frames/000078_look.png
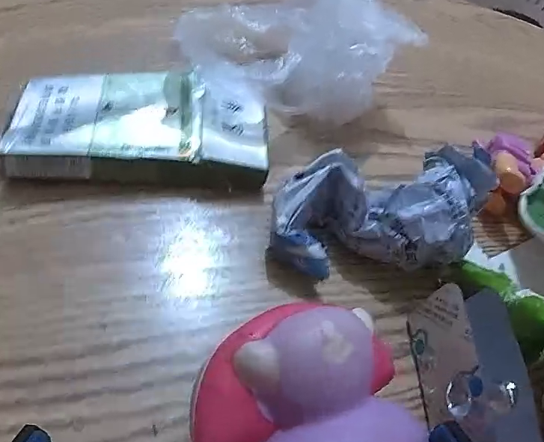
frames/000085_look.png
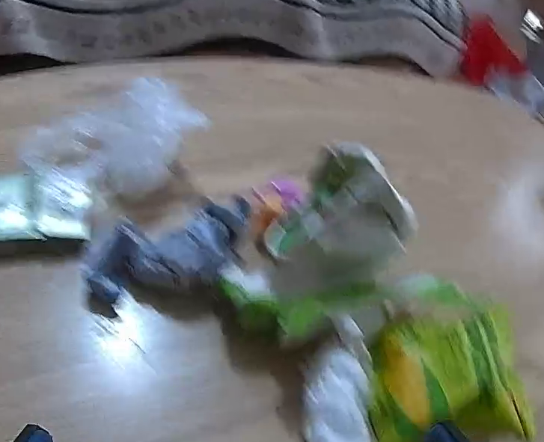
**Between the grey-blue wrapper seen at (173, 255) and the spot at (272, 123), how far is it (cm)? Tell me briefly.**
Looks like 20.3 cm.

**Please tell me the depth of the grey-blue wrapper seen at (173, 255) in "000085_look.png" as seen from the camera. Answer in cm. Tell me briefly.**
Close to 22.5 cm.

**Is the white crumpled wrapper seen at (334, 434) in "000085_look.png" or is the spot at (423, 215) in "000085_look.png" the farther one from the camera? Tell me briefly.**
The spot at (423, 215) in "000085_look.png", I'd say.

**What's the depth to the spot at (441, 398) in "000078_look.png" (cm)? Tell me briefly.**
The spot at (441, 398) in "000078_look.png" sits about 13.0 cm away.

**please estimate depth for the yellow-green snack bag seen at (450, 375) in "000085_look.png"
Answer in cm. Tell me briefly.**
Roughly 19.6 cm.

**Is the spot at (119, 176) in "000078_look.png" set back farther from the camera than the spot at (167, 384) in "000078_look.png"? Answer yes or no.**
Yes

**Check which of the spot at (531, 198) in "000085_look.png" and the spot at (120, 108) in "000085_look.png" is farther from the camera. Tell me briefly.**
The spot at (531, 198) in "000085_look.png" is deeper.

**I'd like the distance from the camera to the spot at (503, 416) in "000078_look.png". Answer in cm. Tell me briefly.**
The depth is 11.0 cm.

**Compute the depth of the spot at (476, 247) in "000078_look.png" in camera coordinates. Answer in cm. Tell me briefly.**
16.8 cm, roughly.

